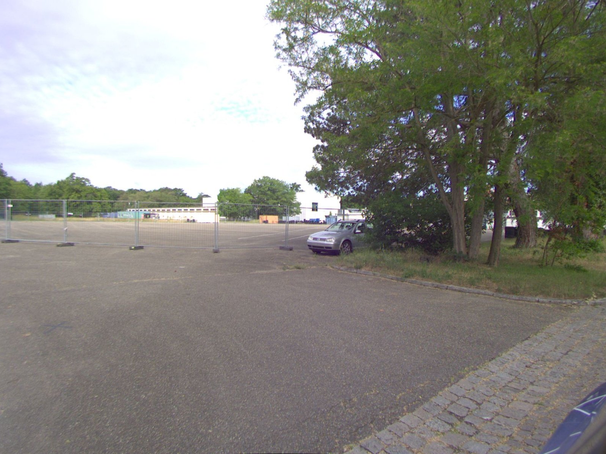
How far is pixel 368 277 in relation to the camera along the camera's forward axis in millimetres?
9881

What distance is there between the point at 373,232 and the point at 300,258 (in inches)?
110

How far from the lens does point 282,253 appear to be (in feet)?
50.0

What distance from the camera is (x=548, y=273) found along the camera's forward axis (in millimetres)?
9873

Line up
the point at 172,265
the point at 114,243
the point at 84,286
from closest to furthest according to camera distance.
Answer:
the point at 84,286, the point at 172,265, the point at 114,243

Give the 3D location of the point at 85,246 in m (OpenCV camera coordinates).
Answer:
(-9.41, 0.83, 15.81)

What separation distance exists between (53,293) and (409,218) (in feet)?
33.5

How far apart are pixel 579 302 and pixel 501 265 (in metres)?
3.40

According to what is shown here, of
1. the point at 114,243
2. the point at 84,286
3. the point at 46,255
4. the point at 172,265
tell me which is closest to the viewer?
the point at 84,286

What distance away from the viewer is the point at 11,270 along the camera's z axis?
30.3 ft

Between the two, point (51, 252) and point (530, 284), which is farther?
point (51, 252)

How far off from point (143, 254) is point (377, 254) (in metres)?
8.33

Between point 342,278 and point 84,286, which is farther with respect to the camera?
point 342,278

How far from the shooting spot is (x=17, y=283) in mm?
7592

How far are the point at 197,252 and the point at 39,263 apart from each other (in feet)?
17.7

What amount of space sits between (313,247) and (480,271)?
6816 millimetres

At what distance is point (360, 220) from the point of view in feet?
53.5

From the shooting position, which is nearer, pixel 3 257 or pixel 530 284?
pixel 530 284

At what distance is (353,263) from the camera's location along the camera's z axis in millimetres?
11590

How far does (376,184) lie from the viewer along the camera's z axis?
814 inches

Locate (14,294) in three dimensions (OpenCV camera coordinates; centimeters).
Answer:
(-526, 118, 660)

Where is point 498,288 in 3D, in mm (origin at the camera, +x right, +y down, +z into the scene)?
(4229, 1283, 8397)

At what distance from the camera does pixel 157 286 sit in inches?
303
